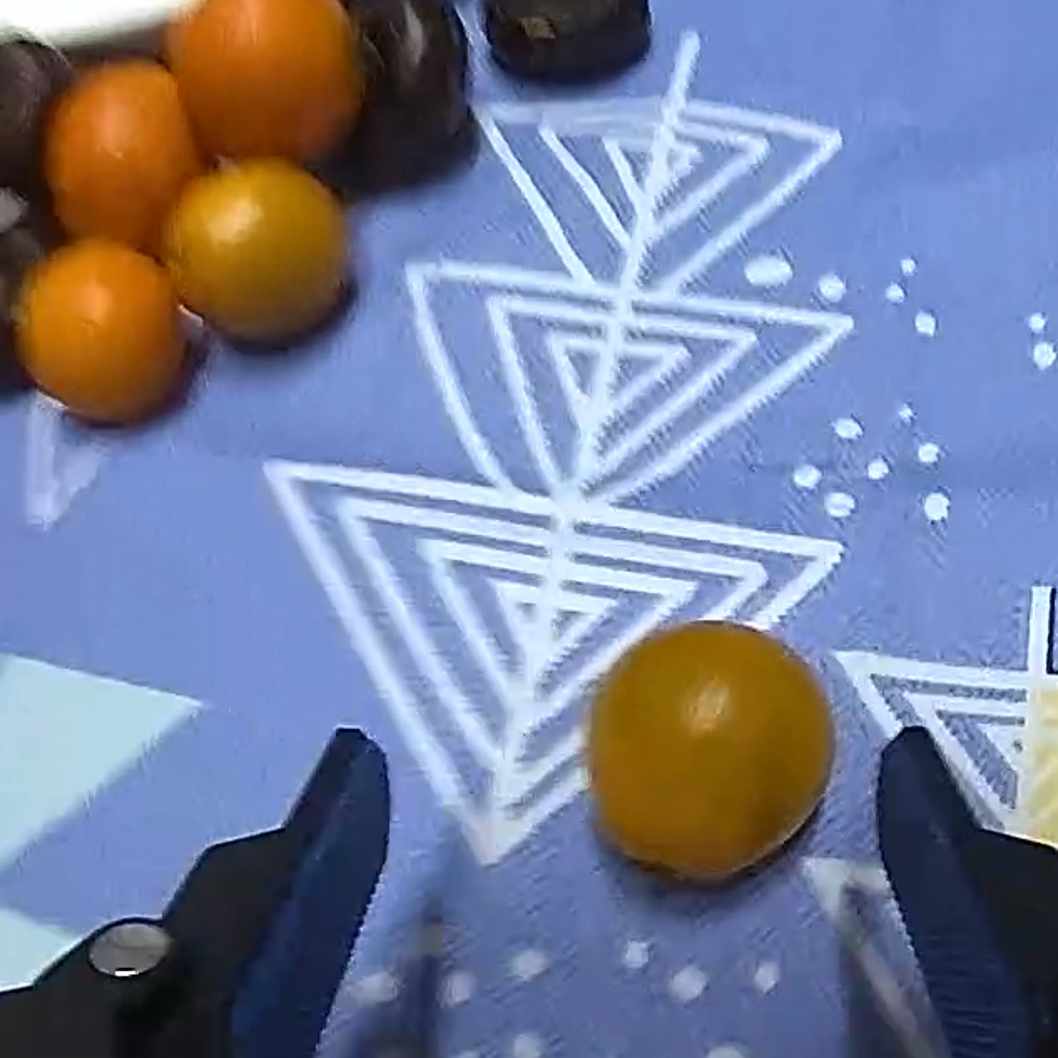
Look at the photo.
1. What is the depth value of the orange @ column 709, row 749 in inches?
5.2 inches
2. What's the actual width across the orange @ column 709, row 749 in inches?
1.3 inches
